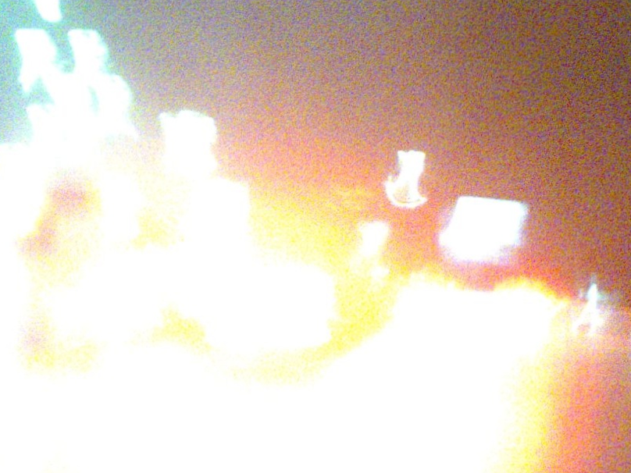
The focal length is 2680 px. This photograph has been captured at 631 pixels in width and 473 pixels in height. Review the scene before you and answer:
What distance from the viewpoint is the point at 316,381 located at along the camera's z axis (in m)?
11.6

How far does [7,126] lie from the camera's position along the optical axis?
251 feet

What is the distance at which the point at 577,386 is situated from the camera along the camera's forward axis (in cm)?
3346

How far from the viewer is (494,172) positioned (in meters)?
74.1

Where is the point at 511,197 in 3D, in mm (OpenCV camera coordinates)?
(5401, -1082, 74102)

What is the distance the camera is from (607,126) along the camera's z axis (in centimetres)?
5335

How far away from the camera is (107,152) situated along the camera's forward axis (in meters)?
77.3

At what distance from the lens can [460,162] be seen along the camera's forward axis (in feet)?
244

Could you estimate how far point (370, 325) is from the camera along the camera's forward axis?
1187 centimetres

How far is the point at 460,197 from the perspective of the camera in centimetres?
7428
